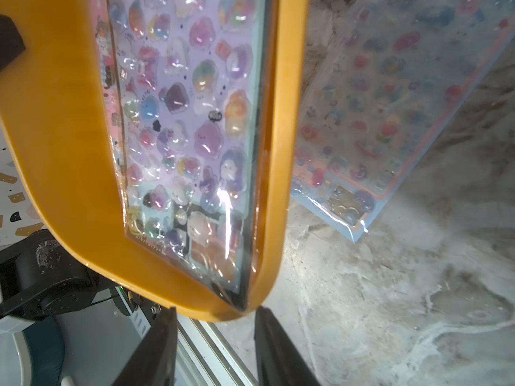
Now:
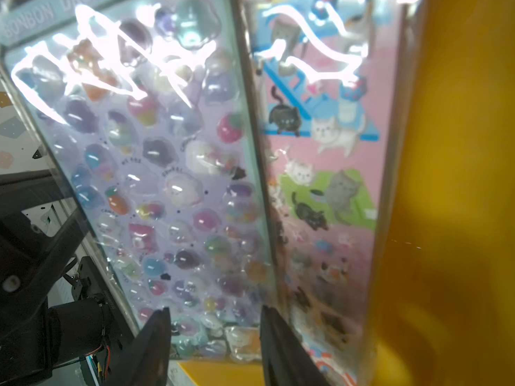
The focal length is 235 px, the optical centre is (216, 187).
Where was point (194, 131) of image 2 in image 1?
moved
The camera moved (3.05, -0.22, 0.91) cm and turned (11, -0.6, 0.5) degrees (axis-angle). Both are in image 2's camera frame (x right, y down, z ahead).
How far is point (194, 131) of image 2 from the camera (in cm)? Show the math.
Same point in image 1: it moved, so can't triangulate
Estimated depth ~ 8.2 cm
